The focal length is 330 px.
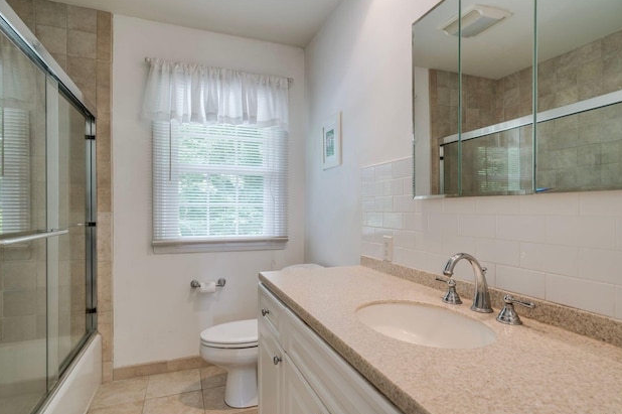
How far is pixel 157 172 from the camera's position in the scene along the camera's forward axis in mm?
2339

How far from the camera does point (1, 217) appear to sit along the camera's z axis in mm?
1201

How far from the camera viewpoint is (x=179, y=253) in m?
2.40

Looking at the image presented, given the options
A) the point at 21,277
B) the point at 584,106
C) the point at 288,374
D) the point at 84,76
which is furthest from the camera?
the point at 84,76

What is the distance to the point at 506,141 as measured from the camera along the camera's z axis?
1.05m

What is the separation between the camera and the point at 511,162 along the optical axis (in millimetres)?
1024

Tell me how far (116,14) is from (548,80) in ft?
8.51

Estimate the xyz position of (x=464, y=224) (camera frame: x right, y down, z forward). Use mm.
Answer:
(559, 62, 1205)

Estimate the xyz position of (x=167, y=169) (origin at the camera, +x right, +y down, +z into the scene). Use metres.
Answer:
(-1.02, -0.27, 2.36)

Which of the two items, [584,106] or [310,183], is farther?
[310,183]

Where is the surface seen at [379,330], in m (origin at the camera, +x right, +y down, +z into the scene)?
(0.23, 0.41, 1.11)

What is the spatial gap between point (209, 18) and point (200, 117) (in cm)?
68

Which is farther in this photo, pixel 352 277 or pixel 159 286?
pixel 159 286

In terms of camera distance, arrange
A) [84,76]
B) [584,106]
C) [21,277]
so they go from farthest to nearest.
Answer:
1. [84,76]
2. [21,277]
3. [584,106]

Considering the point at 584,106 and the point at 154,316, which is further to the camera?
the point at 154,316

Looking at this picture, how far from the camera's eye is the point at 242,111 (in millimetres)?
2478

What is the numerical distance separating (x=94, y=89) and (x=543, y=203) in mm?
2589

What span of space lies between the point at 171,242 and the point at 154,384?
0.95 m

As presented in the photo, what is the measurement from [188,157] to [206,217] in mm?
453

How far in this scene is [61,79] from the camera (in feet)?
5.57

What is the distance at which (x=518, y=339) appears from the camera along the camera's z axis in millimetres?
796

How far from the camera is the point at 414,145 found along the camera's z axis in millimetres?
1423

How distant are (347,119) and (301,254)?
121 cm
